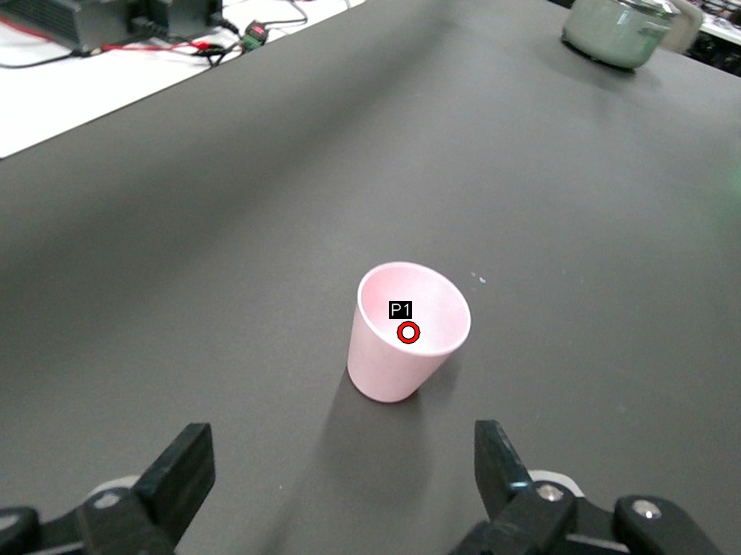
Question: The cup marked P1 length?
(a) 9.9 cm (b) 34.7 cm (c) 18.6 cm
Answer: a

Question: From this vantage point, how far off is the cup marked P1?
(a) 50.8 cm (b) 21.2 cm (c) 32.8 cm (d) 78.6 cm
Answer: c

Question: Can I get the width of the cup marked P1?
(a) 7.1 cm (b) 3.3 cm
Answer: a

